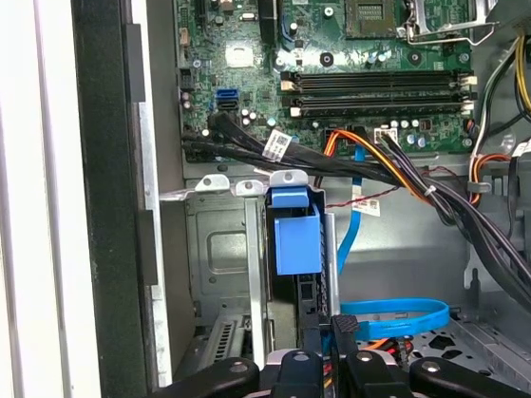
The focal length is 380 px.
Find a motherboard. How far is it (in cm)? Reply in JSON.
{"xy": [294, 46], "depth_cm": 30.9}
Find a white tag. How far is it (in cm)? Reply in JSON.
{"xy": [277, 144], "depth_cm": 24.0}
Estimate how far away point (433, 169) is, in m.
0.314
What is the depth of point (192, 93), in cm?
30.1
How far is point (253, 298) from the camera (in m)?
0.175
